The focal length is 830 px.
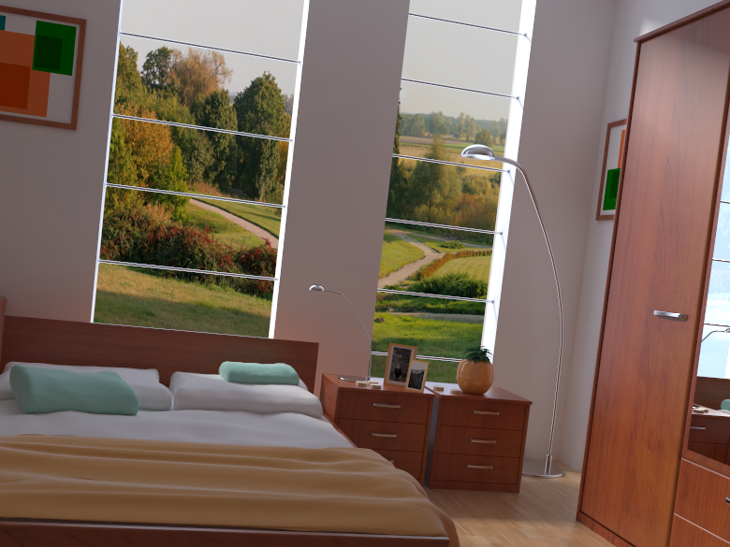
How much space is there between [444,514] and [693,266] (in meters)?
1.30

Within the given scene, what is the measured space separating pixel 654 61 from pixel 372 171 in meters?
1.50

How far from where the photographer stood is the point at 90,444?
2.44 meters

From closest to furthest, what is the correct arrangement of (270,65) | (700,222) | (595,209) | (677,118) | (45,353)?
(700,222), (677,118), (45,353), (595,209), (270,65)

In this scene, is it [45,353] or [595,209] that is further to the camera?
[595,209]

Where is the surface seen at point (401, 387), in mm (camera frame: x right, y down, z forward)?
(166, 516, 3732)

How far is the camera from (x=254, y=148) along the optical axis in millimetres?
6196

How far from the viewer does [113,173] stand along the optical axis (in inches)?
233

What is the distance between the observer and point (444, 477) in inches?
145

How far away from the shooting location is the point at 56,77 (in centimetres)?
389

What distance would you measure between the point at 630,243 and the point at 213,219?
3.59m

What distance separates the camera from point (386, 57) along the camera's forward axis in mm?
4266

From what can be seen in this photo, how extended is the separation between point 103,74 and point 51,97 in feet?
0.87

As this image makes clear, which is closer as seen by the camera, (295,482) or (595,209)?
(295,482)

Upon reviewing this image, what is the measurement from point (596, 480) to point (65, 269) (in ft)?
8.47

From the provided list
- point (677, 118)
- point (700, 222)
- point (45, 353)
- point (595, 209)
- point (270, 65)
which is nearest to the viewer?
point (700, 222)

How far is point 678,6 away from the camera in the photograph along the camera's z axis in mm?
3989

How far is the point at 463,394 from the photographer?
147 inches

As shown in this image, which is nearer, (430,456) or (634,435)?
(634,435)

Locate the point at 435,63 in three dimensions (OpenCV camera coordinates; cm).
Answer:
(53, -158, 631)

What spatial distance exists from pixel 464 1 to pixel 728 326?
426cm

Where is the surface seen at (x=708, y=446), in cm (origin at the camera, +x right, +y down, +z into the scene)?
(111, 56, 269)

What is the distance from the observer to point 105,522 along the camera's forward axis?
1.93 m
